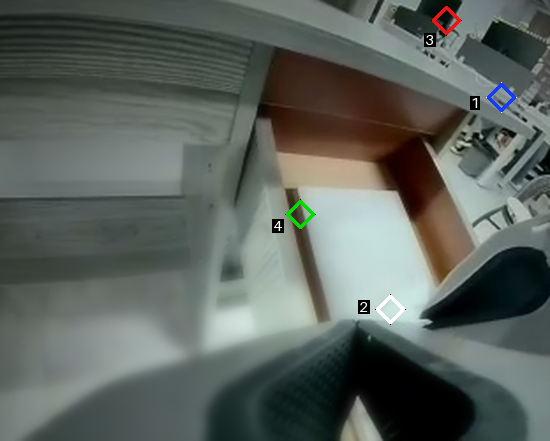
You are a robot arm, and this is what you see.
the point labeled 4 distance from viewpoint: 20.3 cm.
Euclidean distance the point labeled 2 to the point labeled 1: 237.6 cm.
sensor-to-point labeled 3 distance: 190.4 cm.
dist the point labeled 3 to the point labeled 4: 315.0 cm.
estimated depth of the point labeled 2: 18.5 cm.
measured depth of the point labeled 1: 148.4 cm.
